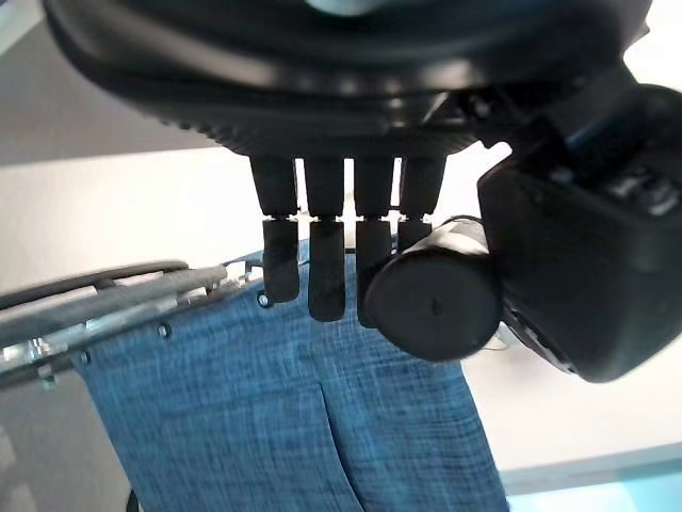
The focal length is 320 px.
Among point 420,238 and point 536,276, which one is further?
point 420,238

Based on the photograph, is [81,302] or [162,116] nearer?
[162,116]

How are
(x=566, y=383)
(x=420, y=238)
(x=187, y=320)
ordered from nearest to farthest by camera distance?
(x=420, y=238) < (x=187, y=320) < (x=566, y=383)

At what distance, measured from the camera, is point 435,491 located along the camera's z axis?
8.39 inches

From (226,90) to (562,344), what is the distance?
78 mm

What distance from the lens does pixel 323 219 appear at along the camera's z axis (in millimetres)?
120

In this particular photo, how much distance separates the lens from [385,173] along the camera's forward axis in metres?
0.103

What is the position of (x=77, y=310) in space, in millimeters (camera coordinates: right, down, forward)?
(-137, 21, 157)

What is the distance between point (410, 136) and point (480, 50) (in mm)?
26

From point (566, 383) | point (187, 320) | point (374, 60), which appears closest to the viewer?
point (374, 60)

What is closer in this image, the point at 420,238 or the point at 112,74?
the point at 112,74

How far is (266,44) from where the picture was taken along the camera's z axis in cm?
4.6

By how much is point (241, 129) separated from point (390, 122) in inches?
1.20

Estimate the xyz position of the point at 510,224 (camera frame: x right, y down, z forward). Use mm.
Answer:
(30, -8, 62)

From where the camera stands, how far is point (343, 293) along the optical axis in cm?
12.7

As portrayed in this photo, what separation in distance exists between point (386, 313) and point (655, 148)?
0.055 metres

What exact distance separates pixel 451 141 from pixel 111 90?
68mm

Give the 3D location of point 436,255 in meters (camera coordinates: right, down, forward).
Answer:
(0.018, -0.003, 0.072)

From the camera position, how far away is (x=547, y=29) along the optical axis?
43 mm

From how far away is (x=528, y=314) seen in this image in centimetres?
6.8

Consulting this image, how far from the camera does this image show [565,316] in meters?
0.060

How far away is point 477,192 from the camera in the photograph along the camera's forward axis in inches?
2.69
